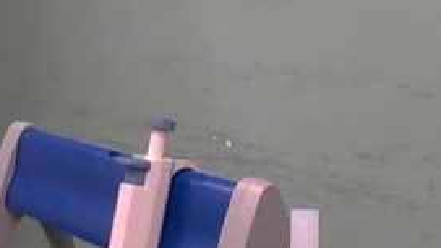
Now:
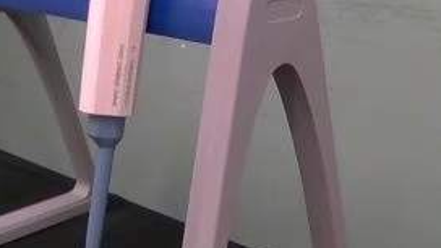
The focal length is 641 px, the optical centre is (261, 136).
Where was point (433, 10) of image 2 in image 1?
[413, 201]
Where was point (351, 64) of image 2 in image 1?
[339, 240]
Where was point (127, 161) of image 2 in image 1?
out of view
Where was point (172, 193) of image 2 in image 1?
out of view
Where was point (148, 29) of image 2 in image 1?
out of view
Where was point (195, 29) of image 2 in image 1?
out of view
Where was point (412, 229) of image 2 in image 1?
out of view
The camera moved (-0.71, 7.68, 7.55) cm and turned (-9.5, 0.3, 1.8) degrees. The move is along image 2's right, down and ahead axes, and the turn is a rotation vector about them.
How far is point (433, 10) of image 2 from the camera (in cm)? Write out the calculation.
In image 1: (413, 201)
Lens distortion: small
With the camera's turn undone = (413, 201) rotated by (9.5, -0.3, -1.8) degrees = (409, 90)
Disparity in y = 90 − 10 = 80 px
Pixels from centre = 90 − 136 = -46 px
Depth = (focal length × move down − pixels from centre × move ahead) / disparity = (641 × 7.68 − (-46) × 7.55) / 80 = (4922.88 − (-347.3)) / 80 = 5270.18 / 80 = 65.9 cm
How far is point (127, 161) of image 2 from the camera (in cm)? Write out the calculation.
In image 1: out of view, so can't triangulate
Depth ≈ 102.7 cm
